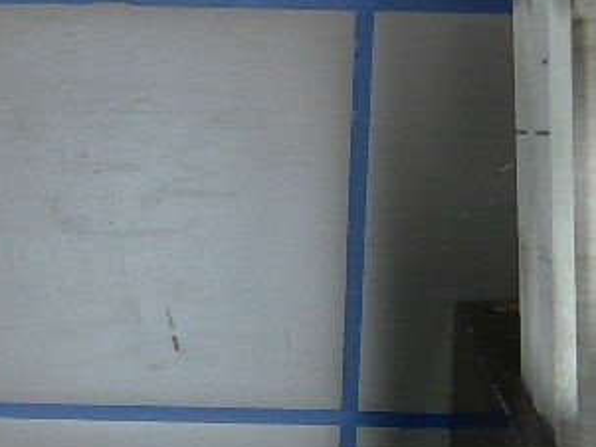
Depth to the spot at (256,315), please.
Estimated at 526 millimetres.
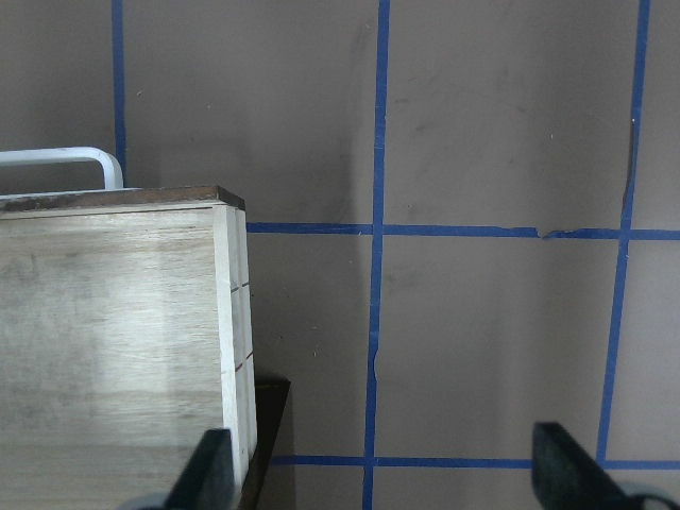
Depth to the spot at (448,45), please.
Estimated at 447 millimetres.
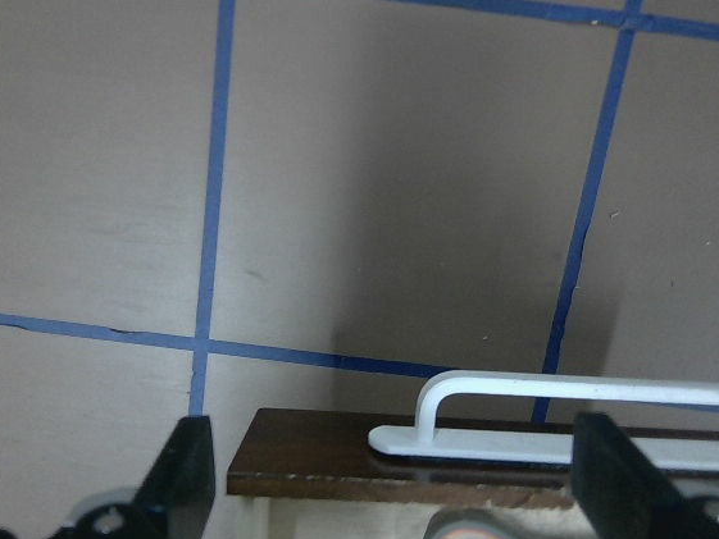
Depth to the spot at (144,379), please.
Estimated at 418 millimetres.
